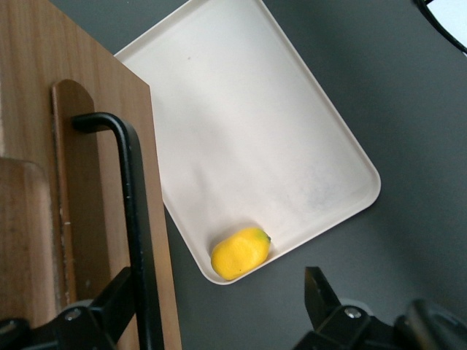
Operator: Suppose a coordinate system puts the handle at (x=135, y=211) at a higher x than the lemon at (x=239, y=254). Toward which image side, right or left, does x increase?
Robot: left
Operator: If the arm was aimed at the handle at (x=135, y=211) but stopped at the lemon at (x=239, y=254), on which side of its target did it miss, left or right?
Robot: right
